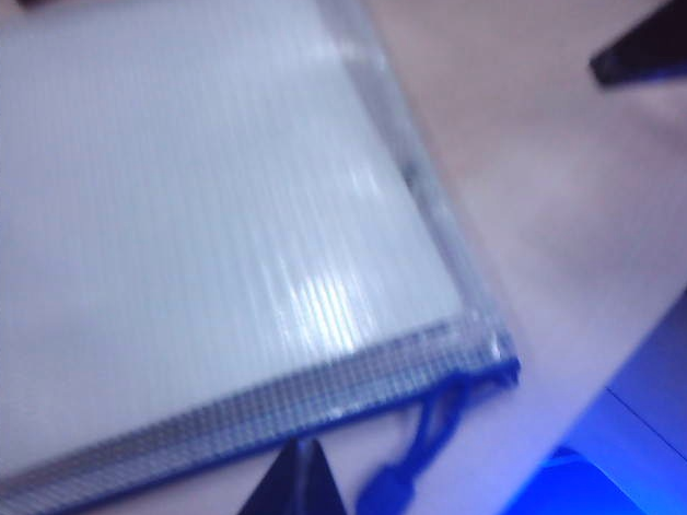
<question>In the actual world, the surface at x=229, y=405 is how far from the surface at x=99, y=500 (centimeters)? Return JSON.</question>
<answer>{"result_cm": 4.8}</answer>
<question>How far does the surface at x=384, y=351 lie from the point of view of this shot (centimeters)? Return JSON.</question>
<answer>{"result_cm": 18.4}</answer>
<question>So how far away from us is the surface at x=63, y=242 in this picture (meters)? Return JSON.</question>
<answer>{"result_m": 0.201}</answer>
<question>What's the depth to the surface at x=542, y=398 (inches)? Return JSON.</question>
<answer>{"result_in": 7.3}</answer>
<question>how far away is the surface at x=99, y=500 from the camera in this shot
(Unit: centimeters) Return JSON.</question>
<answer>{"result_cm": 16.1}</answer>
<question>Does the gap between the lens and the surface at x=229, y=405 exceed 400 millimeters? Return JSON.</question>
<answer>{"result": false}</answer>
